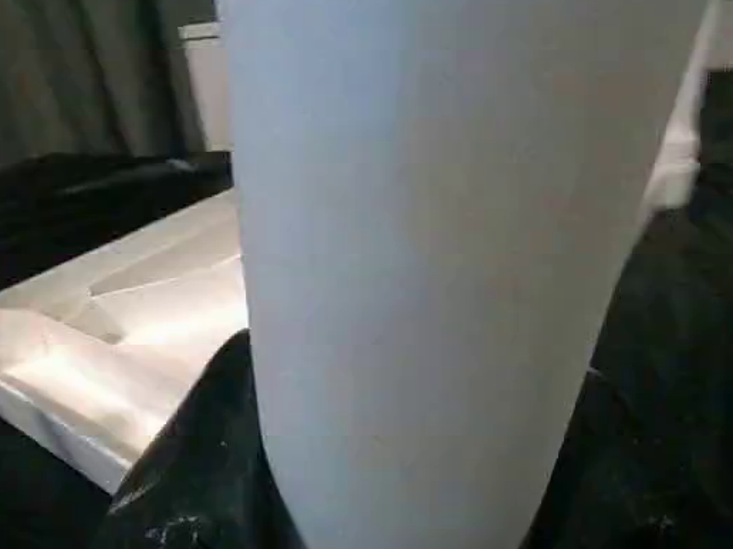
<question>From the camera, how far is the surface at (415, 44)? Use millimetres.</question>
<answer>45 mm</answer>
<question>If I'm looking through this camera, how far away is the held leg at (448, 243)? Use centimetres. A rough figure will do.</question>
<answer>5 cm</answer>
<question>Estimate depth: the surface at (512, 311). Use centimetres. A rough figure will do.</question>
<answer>6 cm</answer>
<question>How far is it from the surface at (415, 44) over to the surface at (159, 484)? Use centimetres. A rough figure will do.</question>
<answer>5 cm</answer>
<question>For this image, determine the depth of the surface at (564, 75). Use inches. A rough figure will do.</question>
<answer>2 in</answer>
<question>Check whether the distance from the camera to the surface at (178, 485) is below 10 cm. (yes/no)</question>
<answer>yes</answer>
